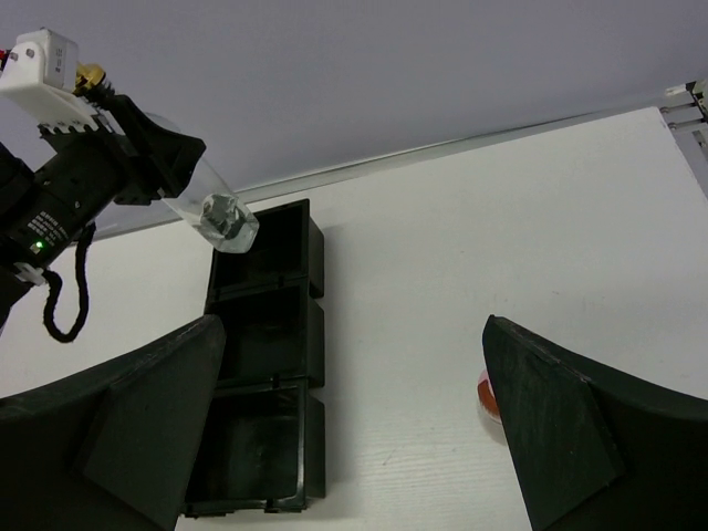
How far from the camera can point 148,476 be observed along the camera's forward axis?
97 millimetres

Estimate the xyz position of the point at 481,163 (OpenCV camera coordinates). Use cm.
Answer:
(18.4, -14.0, 60.6)

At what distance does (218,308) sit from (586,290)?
1.430 ft

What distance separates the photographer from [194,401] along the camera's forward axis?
0.123 meters

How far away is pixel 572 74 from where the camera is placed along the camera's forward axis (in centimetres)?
55.9

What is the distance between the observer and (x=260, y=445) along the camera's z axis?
1.682 feet

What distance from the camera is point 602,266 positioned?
48.2 centimetres

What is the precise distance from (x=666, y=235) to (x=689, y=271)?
0.048 metres

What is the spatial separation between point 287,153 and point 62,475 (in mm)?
655

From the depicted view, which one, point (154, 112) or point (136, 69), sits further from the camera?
point (154, 112)

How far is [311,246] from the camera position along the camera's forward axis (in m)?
0.559

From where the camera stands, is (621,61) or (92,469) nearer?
(92,469)

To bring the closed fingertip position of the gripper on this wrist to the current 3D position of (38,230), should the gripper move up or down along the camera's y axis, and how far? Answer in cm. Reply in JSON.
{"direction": "up", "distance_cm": 4.5}

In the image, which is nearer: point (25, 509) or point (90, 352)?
point (25, 509)

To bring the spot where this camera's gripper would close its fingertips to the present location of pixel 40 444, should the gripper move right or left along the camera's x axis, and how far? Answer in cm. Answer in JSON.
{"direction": "left", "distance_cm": 4.6}

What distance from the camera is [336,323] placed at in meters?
0.561

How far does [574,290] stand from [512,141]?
0.240m

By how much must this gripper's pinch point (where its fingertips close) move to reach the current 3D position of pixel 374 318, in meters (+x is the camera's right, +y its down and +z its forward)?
(0.030, 0.047, 0.399)

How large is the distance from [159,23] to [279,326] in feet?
1.297

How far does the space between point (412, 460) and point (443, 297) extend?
189 millimetres

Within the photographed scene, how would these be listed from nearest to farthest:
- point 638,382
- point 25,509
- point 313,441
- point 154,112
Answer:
point 25,509 < point 638,382 < point 313,441 < point 154,112

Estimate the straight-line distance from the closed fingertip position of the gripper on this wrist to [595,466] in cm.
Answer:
8.5

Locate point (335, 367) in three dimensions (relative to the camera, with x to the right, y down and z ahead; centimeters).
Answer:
(-1.7, 12.7, 53.2)

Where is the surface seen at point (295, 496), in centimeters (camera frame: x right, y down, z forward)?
(-5.0, 21.4, 39.8)

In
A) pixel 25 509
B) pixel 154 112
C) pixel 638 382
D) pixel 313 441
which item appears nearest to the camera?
pixel 25 509

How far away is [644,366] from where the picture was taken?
0.421 metres

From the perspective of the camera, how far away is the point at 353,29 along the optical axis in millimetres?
511
